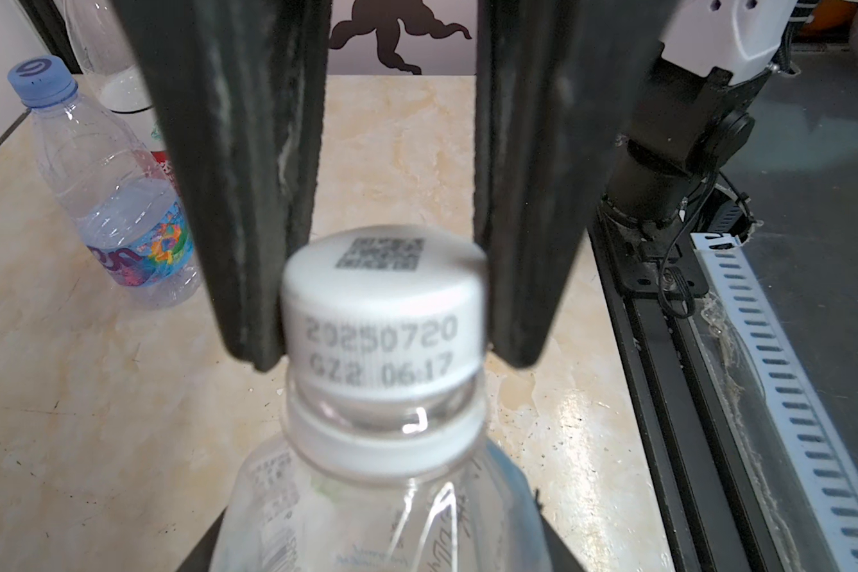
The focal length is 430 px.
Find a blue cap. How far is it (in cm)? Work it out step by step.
Location: (41, 80)
Edge pixels: (20, 97), (65, 68)
Span in pixels = √((65 - 20)² + (97 - 68)²) = 54 px
Actual span ≈ 3.1 cm
Depth = focal length × actual span / span in pixels = 430 × 3.1 / 54 = 24.7 cm
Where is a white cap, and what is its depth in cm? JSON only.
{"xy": [383, 308], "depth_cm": 5.5}
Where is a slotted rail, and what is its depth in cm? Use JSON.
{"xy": [793, 381], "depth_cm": 32.4}
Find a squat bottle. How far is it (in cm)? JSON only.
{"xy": [126, 207], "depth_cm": 31.3}
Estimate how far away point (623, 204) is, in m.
0.400
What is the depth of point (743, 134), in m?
0.298
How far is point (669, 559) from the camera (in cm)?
26.5
